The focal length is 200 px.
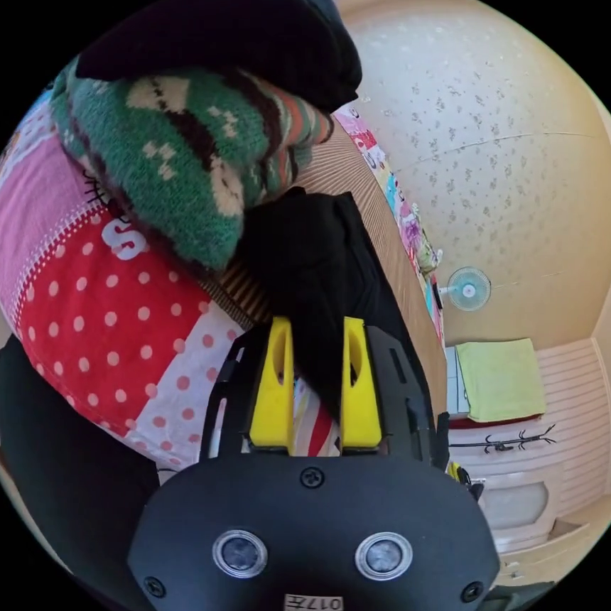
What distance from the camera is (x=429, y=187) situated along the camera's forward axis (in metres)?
1.26

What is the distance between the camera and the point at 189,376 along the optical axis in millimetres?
130

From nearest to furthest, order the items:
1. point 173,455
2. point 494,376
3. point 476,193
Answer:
point 173,455, point 476,193, point 494,376

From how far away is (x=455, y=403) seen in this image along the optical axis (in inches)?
63.45

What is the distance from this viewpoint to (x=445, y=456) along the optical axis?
2.374 ft

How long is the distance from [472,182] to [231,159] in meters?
1.87

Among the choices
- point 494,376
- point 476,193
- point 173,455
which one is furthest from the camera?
point 494,376

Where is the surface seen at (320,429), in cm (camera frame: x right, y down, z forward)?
(1.7, 15.9, 22.9)

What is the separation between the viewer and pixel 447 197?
1.24m

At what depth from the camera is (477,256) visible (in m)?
1.40

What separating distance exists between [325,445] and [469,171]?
6.243ft

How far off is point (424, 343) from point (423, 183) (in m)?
1.29

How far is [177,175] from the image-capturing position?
0.07 m

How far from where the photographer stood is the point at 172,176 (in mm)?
70

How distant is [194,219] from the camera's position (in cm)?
8.7

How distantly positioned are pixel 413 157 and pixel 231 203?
174.4cm

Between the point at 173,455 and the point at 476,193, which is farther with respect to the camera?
the point at 476,193

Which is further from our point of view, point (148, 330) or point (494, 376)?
point (494, 376)

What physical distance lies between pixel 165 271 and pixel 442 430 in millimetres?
1295

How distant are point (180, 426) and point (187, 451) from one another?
0.086ft

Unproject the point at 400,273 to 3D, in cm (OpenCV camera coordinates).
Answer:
(36.7, -12.8, 72.7)

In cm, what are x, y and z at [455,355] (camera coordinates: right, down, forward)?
(181.5, 57.9, 196.2)

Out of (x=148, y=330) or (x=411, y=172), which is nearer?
(x=148, y=330)
